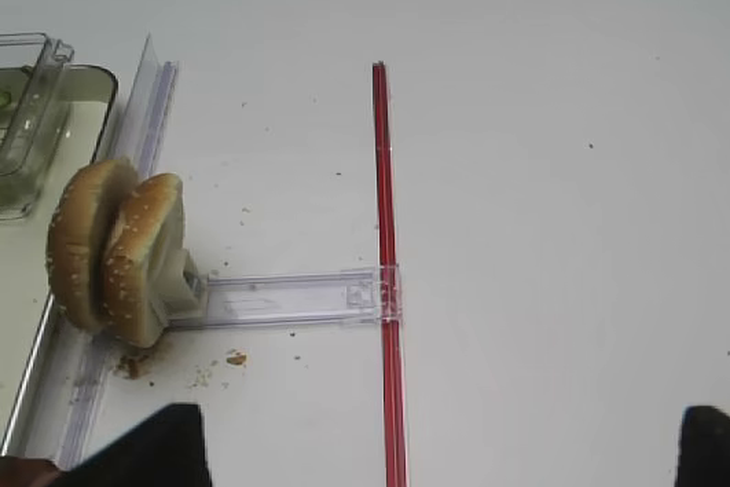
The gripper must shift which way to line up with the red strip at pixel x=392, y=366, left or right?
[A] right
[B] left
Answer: [B]
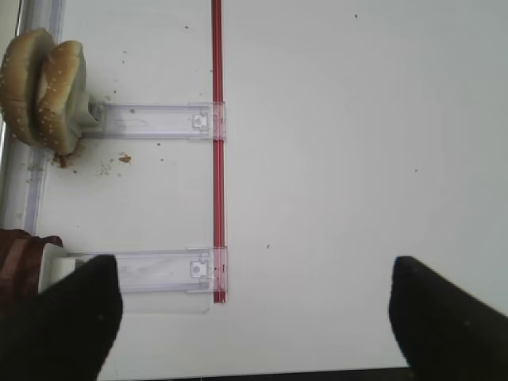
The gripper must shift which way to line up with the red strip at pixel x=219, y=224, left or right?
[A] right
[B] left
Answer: [B]
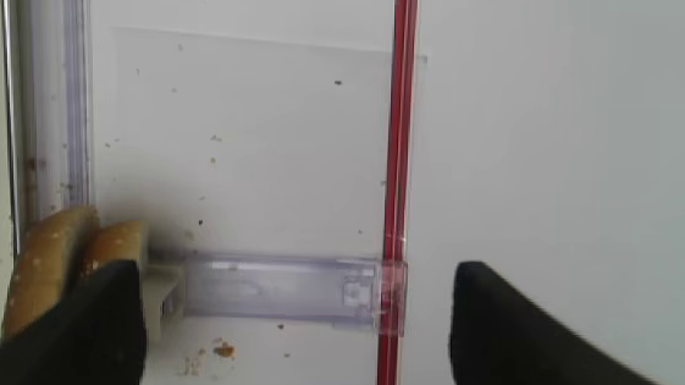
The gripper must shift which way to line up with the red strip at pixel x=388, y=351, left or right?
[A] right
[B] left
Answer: [A]
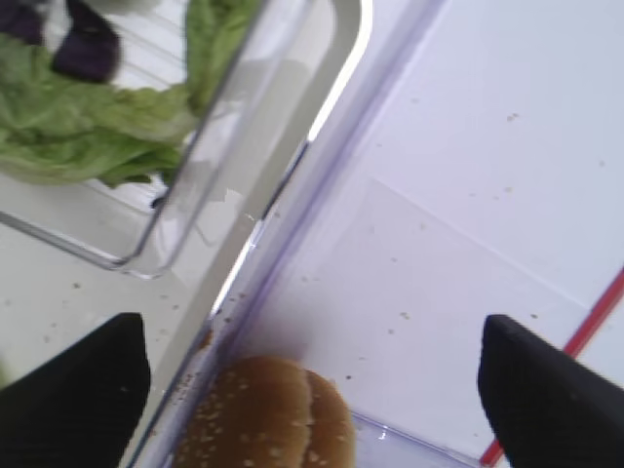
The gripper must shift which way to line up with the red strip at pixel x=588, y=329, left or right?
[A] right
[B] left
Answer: [A]
